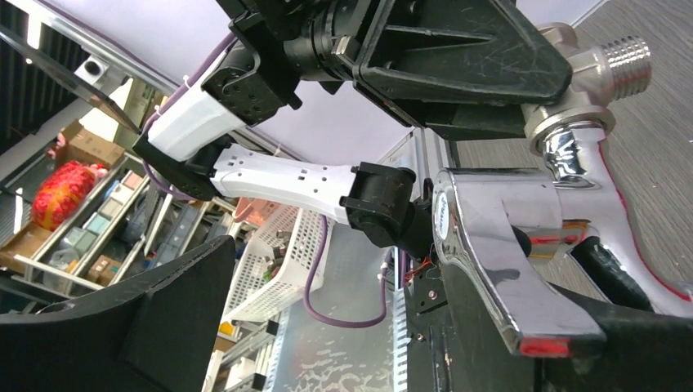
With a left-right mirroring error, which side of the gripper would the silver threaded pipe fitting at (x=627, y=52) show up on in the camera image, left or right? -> left
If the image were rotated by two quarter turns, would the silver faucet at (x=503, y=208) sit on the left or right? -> left
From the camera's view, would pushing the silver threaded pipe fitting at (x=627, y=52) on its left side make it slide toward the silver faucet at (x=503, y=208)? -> no
